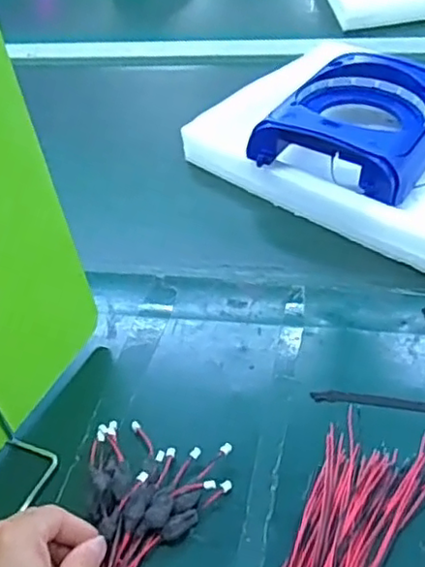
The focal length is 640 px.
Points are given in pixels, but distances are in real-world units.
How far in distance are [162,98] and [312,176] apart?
0.342m

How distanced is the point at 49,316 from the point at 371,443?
0.256 m

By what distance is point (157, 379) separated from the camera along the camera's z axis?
523mm

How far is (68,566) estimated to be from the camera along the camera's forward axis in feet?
1.242

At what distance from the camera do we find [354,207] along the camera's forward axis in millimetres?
614

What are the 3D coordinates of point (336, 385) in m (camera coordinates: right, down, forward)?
(0.097, 0.080, 0.495)

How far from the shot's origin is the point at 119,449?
458mm

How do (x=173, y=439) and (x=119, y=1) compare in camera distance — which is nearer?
(x=173, y=439)

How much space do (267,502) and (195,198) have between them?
416 mm

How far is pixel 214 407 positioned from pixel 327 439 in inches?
3.57

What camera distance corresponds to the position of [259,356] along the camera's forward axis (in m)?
0.526

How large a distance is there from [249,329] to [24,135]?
242 mm

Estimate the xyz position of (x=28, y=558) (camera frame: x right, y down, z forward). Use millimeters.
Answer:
(-99, 148, 347)

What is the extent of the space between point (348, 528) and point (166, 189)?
1.569ft

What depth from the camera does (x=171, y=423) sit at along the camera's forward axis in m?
0.484

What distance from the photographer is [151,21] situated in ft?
4.796

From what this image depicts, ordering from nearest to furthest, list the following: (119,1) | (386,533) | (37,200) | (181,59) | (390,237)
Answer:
(386,533)
(37,200)
(390,237)
(181,59)
(119,1)

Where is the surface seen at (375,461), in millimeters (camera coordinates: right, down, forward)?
(113, 124, 436)

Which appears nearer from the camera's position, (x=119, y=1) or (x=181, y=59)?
(x=181, y=59)

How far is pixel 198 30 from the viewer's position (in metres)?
1.477

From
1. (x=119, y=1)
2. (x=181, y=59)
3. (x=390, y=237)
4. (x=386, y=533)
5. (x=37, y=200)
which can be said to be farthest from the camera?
(x=119, y=1)

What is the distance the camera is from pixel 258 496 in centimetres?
43.3

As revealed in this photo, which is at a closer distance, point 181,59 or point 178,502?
point 178,502
